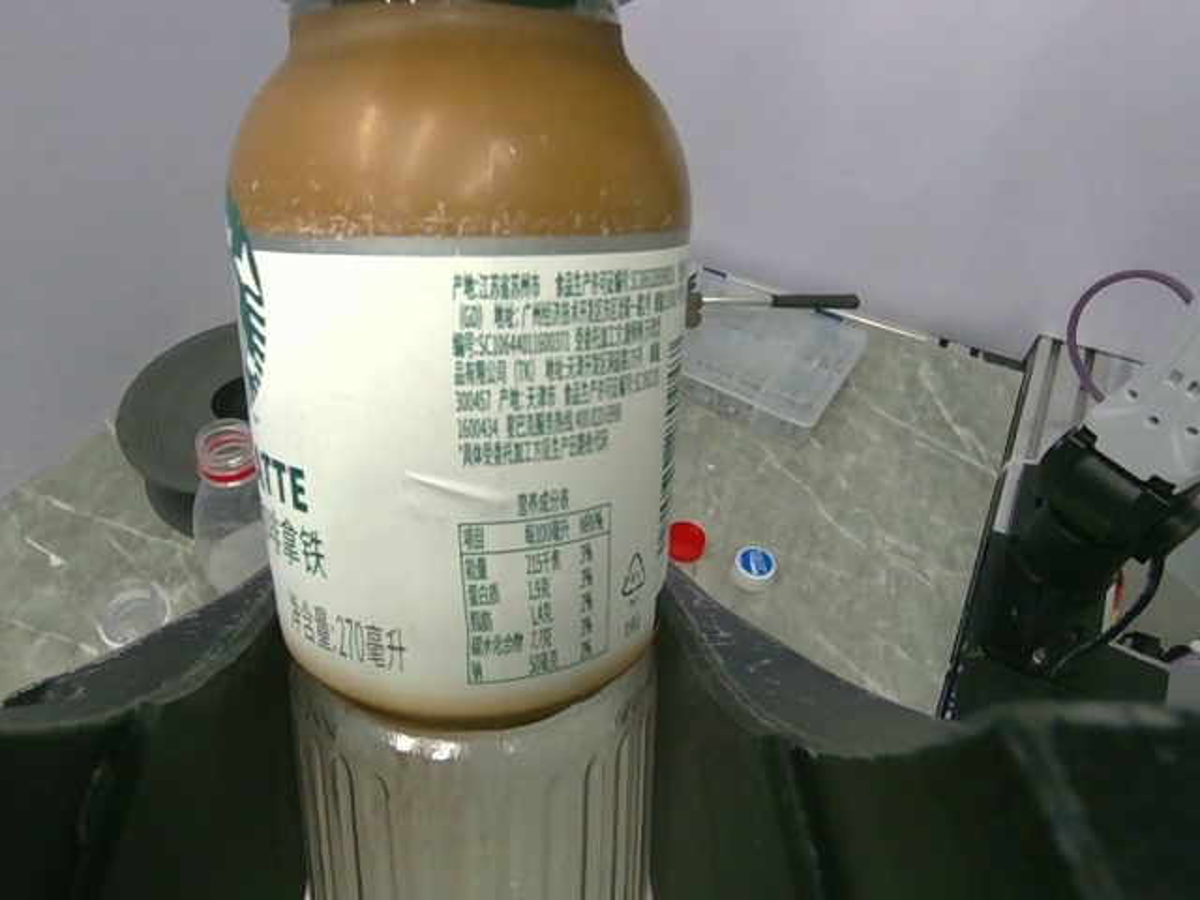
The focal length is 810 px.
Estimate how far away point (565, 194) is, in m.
0.073
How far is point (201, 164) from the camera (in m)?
0.725
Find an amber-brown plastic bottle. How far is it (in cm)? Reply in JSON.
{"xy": [462, 195], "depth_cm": 7.1}
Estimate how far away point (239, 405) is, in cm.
66.5
